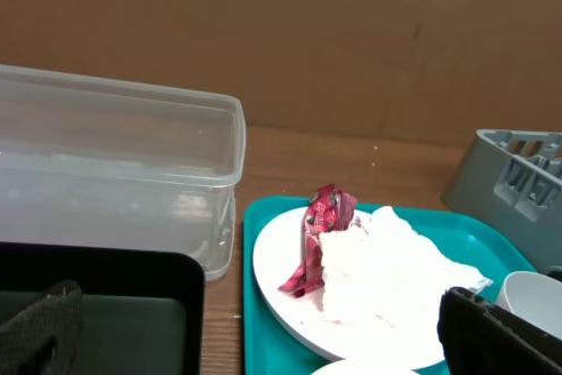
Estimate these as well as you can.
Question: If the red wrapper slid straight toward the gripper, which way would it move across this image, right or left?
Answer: Left

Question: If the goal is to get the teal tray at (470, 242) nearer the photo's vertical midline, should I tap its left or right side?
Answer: Right

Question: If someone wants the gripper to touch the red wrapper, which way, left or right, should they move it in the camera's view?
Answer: Right

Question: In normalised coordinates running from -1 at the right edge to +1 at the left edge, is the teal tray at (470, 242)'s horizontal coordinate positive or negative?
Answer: Negative

